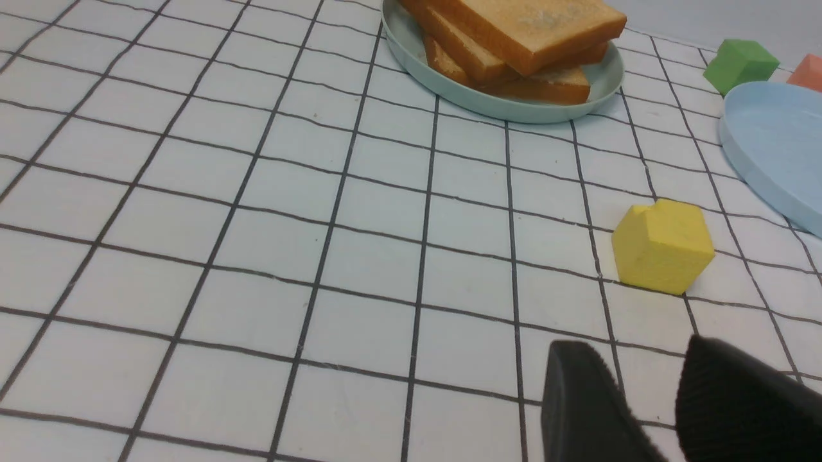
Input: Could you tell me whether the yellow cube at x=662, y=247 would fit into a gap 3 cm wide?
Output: No
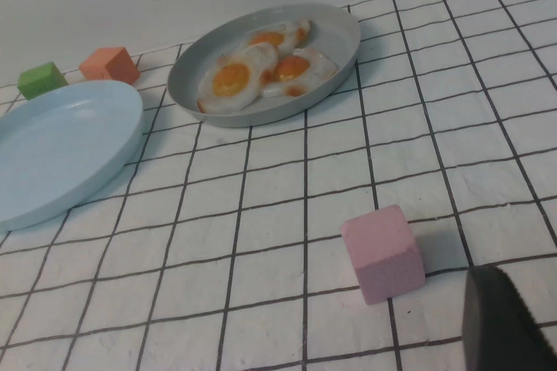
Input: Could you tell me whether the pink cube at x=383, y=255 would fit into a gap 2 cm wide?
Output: No
